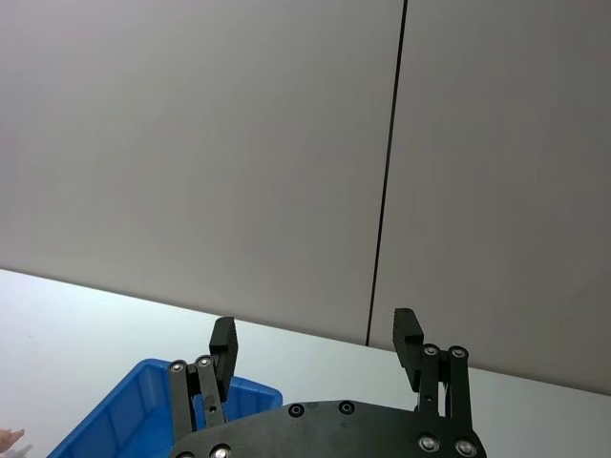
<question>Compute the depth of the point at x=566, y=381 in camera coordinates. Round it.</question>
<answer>51 centimeters or so.</answer>
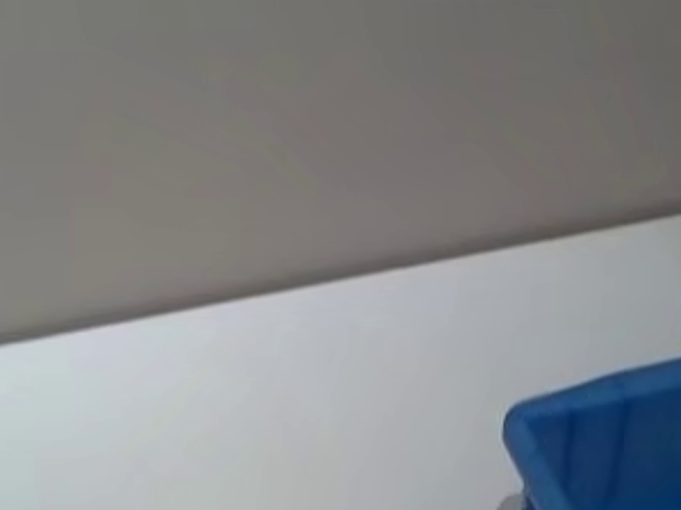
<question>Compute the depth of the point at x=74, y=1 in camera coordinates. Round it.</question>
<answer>40 centimeters or so.</answer>
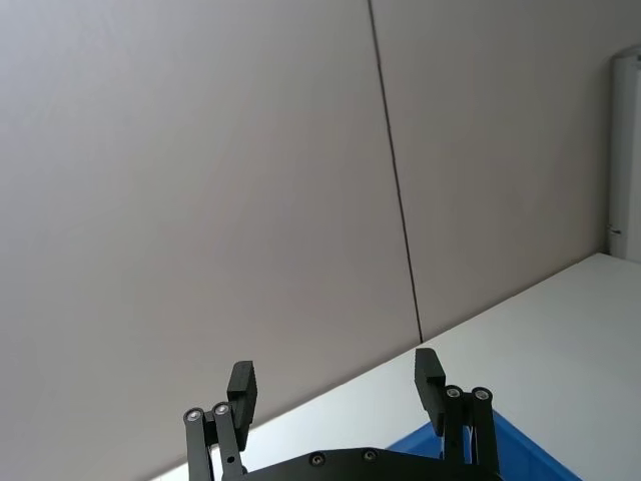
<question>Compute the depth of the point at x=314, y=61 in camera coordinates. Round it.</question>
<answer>45 centimeters or so.</answer>
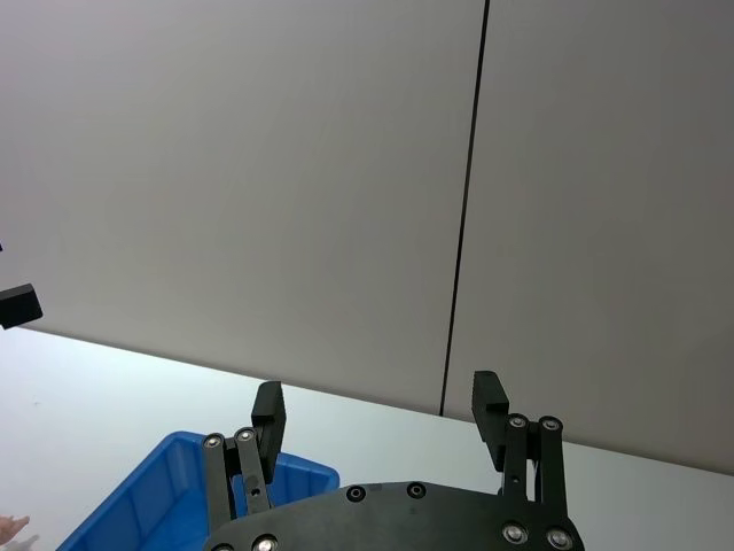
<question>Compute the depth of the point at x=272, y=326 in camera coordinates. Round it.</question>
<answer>60 centimeters or so.</answer>
